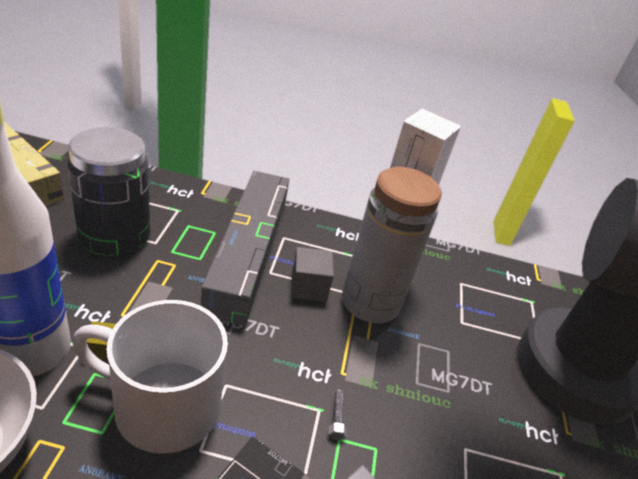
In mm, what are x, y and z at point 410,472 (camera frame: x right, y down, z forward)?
(73, 186, 435)

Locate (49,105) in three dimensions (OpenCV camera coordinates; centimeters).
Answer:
(-122.0, -60.9, 248.7)

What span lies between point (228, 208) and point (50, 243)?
0.905ft

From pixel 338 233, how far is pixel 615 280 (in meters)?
0.312

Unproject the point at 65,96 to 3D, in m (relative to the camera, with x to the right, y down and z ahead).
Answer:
(-1.185, -0.670, 2.569)

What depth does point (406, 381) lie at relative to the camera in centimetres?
50.3

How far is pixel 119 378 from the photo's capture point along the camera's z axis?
36.9 centimetres

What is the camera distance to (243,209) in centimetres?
59.2

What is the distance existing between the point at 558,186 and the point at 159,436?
271.1 cm

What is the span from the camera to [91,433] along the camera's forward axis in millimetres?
415

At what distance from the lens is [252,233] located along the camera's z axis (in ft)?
1.852

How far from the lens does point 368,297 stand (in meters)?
0.525

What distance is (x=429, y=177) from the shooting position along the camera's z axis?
49.1cm

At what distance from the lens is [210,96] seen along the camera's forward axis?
2820mm

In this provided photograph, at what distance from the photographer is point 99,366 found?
1.415ft

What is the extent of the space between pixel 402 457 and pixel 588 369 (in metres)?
0.194
